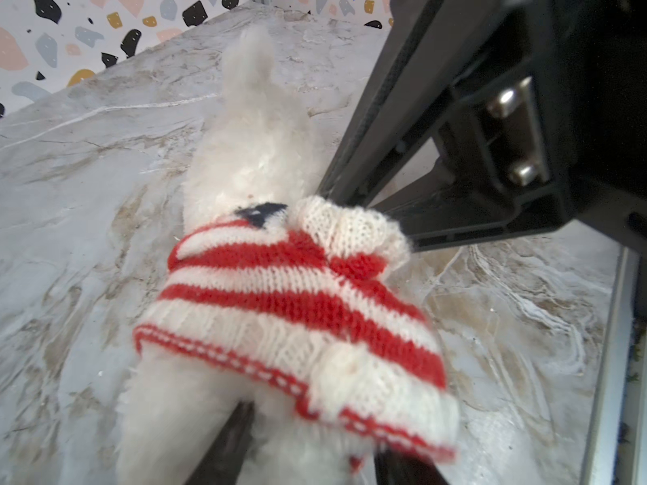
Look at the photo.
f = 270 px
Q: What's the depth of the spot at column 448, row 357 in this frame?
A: ~182 mm
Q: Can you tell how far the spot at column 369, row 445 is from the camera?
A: ~61 mm
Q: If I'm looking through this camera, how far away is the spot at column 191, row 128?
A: ~346 mm
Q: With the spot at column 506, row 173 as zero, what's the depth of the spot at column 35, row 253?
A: ~164 mm
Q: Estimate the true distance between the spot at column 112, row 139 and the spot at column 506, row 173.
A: ~422 mm
